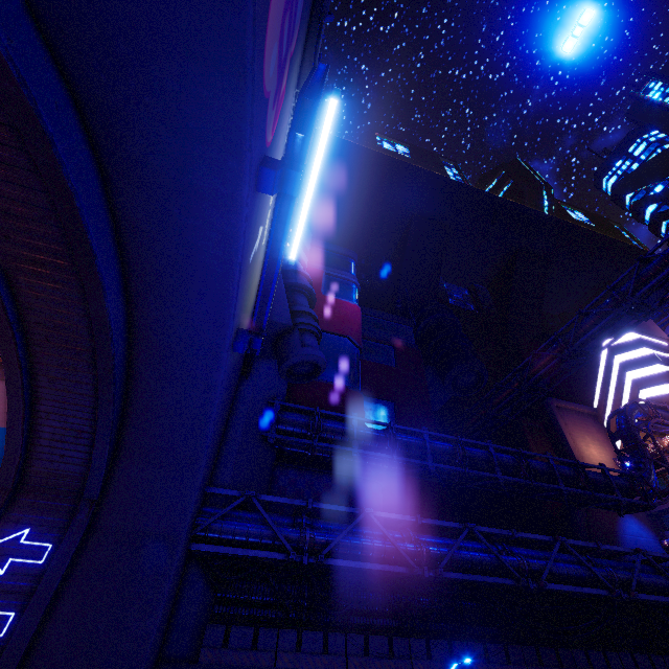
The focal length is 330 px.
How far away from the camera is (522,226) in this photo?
2761 inches

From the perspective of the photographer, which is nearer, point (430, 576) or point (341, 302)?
point (430, 576)

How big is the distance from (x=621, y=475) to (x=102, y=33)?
36.7 meters

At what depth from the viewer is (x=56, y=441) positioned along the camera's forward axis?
30.7 feet

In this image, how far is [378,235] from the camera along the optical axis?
234 ft

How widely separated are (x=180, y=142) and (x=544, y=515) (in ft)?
142

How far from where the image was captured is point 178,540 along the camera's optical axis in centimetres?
976

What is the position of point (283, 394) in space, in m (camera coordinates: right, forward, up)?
(-3.38, 22.33, -4.01)

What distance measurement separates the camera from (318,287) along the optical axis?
32.7 meters

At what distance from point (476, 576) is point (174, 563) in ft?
39.3

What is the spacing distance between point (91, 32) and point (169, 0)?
50.4 inches

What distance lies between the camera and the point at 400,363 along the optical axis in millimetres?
40594

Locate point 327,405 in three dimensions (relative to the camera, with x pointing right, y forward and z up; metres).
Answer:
(-0.49, 23.95, -5.05)

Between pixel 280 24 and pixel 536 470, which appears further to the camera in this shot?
pixel 536 470

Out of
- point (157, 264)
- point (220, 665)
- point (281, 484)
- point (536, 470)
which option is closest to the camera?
point (157, 264)

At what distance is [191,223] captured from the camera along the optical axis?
655 cm

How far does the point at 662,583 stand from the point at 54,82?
27.8 m

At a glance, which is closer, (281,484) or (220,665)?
(220,665)

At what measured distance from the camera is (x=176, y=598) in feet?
39.7

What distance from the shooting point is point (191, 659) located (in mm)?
11586

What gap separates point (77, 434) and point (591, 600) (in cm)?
2290

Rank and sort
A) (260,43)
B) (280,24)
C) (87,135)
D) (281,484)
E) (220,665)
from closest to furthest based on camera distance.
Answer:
(260,43) → (280,24) → (87,135) → (220,665) → (281,484)

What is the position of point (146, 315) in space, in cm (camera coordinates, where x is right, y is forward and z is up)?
(-471, 840, 49)
